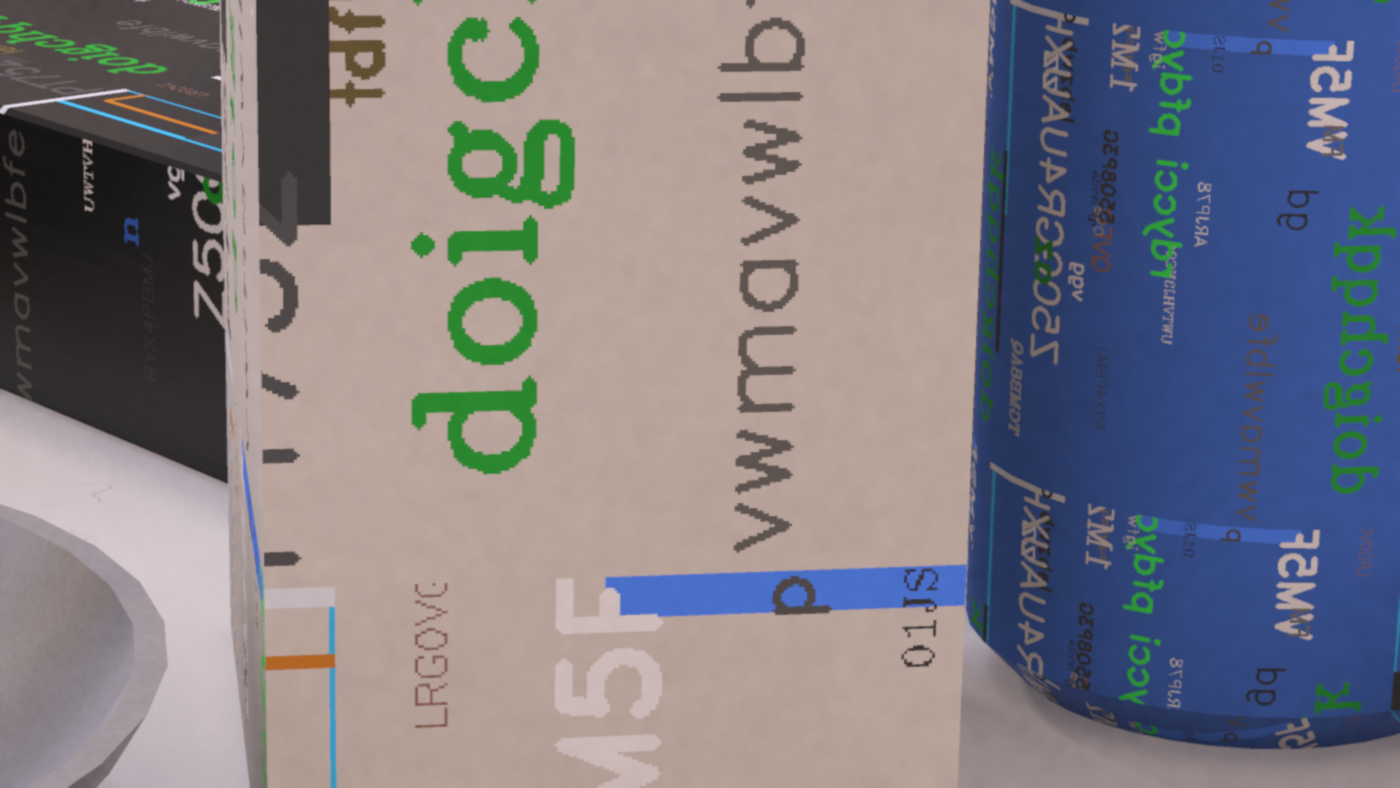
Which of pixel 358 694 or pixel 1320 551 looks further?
pixel 1320 551

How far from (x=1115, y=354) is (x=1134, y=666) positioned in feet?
0.113

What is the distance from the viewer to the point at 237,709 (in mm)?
405

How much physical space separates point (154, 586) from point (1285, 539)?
141mm

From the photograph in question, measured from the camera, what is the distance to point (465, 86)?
321mm

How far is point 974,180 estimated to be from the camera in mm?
331

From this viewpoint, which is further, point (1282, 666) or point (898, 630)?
point (1282, 666)

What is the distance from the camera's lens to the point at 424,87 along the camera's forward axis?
320mm

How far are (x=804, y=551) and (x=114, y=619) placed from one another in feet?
0.225

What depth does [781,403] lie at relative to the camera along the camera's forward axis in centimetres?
33.4

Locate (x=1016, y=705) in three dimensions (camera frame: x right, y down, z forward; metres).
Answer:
(0.036, 0.035, 0.411)

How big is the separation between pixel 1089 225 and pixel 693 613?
7.4cm

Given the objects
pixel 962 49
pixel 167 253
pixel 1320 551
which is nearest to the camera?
pixel 962 49

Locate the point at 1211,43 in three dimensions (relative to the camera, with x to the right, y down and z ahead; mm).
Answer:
(52, -36, 373)

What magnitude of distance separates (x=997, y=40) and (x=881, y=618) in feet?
0.275

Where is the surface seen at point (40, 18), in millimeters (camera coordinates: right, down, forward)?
(-104, -59, 575)

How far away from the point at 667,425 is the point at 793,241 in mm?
20

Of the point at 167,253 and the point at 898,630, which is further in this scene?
the point at 167,253

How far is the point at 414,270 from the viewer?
325 mm

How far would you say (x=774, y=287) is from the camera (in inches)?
13.02

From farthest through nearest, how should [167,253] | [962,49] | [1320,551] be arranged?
[167,253], [1320,551], [962,49]

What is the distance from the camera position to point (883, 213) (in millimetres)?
330

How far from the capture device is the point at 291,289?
0.324 meters
